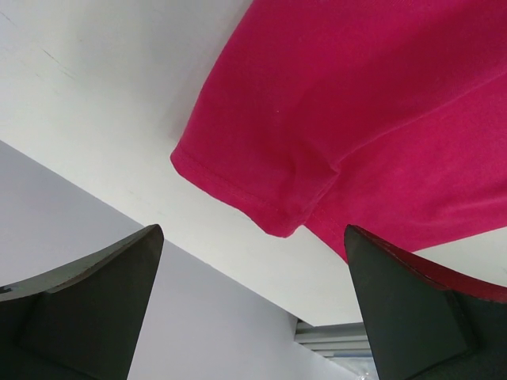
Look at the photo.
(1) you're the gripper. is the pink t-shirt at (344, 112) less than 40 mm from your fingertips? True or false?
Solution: false
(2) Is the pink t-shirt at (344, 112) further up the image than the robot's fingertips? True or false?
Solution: true
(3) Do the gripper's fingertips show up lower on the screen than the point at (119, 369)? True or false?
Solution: false
